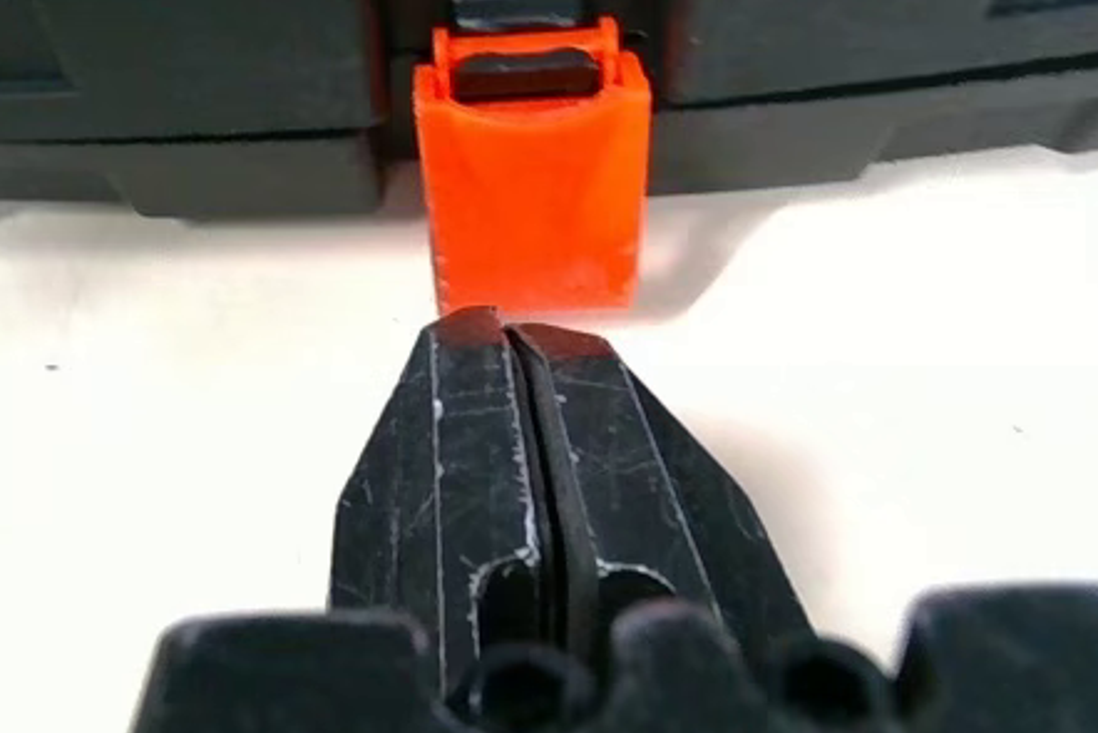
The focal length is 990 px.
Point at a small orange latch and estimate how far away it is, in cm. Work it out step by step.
Pixel: (527, 190)
Opposite edges: (424, 173), (650, 160)
Apparent span = √((650 − 424)² + (173 − 160)²) = 226 px
Physical span ≈ 2.7 cm
Depth = focal length × physical span / apparent span = 990 × 2.7 / 226 = 11.8 cm
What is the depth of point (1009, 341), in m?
0.140
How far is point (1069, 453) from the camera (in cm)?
13.2
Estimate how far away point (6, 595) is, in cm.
12.7
